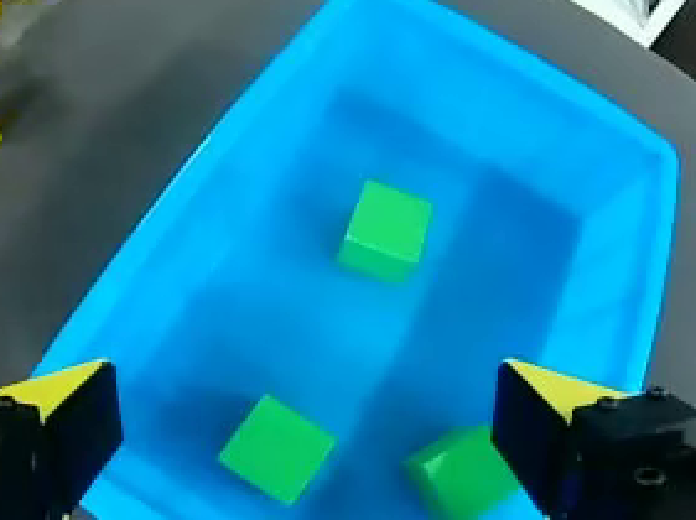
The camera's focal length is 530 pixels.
depth order the point at x=471, y=476 vs the point at x=382, y=45 - farther ... the point at x=382, y=45
depth at the point at x=370, y=194 ... 20.6 centimetres
closest to lens, the point at x=603, y=21 or the point at x=149, y=248 ... the point at x=149, y=248
Euclidean the point at x=471, y=476–the point at x=370, y=194 ... 11.5 centimetres
shallower of the point at x=578, y=498 and the point at x=184, y=375 ... the point at x=578, y=498
the point at x=149, y=248 ↔ the point at x=578, y=498 distance ... 12.9 centimetres
point-to-point distance the point at x=184, y=375–the point at x=603, y=21 ... 36.4 centimetres
